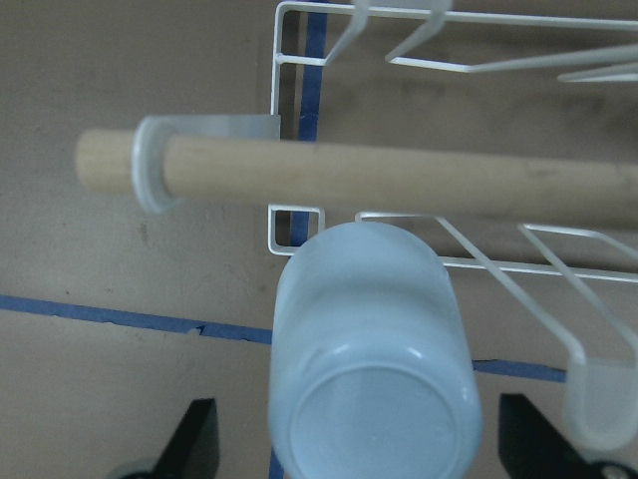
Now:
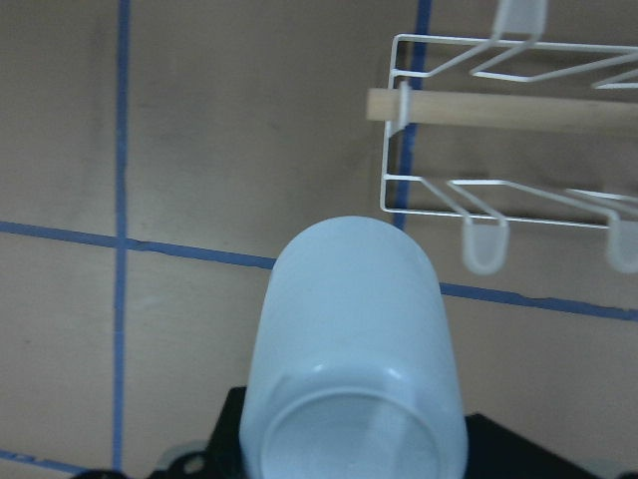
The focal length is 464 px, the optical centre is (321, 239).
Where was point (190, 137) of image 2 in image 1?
[7, 148]
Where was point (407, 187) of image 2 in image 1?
[305, 217]
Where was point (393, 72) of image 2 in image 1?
[277, 58]
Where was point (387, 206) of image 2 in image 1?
[279, 244]
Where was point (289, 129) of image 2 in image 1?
hidden
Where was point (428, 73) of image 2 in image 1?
[324, 59]
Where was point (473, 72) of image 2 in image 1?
[389, 57]
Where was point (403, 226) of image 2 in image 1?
hidden
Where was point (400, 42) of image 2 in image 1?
[287, 13]
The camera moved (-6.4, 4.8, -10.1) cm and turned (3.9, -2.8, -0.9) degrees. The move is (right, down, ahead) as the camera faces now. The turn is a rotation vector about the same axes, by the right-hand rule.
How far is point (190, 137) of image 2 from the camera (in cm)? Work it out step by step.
Match in image 1: (7, 148)
Lens distortion: small
With the camera's turn undone = (7, 148) rotated by (-3.9, 2.8, 0.9) degrees = (43, 178)
Shift in x = 43 - 190 = -147 px
Pixels from centre = 43 - 321 = -278 px
Depth = (focal length * move right - pixels from centre * move ahead) / shift = (464 * (-6.4) - (-278) * (-10.1)) / (-147) = (-2969.6 - 2807.8) / (-147) = -5777.4 / (-147) = 39.3 cm
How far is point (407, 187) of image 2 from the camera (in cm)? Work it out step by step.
Match in image 1: (305, 217)
Lens distortion: small
With the camera's turn undone = (305, 217) rotated by (-3.9, 2.8, 0.9) degrees = (328, 249)
Shift in x = 328 - 407 = -79 px
Pixels from centre = 328 - 321 = 7 px
Depth = (focal length * move right - pixels from centre * move ahead) / shift = (464 * (-6.4) - 7 * (-10.1)) / (-79) = (-2969.6 - (-70.7)) / (-79) = -2898.9 / (-79) = 36.7 cm
